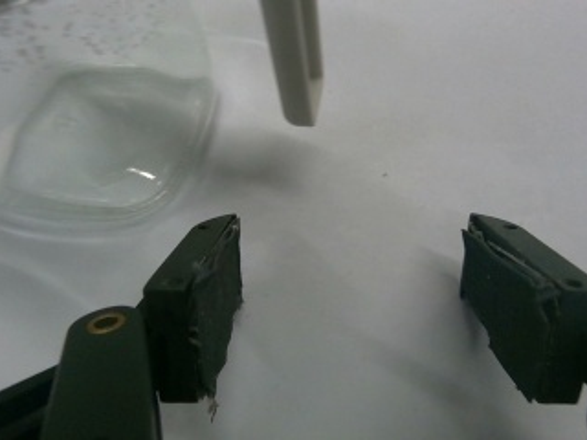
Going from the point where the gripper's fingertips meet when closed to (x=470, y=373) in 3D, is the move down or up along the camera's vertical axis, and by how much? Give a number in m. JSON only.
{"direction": "down", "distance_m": 0.032}

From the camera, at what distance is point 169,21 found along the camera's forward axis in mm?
177

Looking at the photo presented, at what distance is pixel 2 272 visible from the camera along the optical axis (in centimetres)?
12.0

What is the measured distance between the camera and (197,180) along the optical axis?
0.432 ft

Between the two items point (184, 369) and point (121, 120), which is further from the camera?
point (121, 120)

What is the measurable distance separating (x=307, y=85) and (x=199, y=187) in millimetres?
53

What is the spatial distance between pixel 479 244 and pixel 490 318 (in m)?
0.015

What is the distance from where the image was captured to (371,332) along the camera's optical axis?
103mm

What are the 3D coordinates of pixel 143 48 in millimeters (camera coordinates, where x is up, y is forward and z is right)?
(71, 169, -62)

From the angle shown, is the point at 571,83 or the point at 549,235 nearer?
the point at 549,235

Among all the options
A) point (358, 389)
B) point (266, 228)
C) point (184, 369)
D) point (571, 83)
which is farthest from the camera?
point (571, 83)

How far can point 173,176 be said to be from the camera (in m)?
0.133

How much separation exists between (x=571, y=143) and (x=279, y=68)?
10.5cm

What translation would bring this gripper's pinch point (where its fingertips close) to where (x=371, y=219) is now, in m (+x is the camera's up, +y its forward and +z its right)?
(0.007, 0.008, 0.008)

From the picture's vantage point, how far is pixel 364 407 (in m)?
0.095

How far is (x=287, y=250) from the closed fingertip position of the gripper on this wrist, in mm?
18

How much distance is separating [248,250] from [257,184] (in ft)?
0.077

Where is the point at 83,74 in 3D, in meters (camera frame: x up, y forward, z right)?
(0.058, 0.162, -0.083)

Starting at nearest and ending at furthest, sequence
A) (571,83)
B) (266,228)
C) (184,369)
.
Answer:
1. (184,369)
2. (266,228)
3. (571,83)

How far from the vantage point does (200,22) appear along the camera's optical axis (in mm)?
175

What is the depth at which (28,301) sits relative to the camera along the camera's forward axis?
0.376 feet

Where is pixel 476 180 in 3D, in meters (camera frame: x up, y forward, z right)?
(0.013, 0.124, 0.059)

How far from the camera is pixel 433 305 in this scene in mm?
105

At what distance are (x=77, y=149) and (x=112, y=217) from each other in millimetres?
33

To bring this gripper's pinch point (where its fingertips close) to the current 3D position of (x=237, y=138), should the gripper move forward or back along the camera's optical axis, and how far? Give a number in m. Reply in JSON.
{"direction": "forward", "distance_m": 0.028}

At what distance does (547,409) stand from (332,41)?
14.7 centimetres
